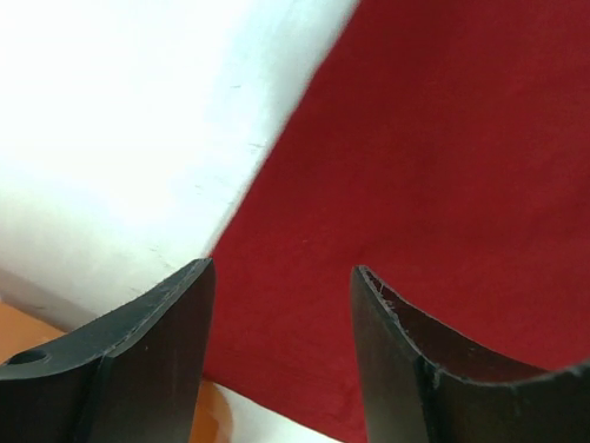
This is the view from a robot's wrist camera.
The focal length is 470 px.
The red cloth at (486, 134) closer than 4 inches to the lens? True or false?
false
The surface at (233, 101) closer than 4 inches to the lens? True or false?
false
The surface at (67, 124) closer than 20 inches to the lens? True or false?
true
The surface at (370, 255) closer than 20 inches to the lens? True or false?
true
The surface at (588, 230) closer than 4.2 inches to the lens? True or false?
false
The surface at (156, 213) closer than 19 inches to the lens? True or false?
true
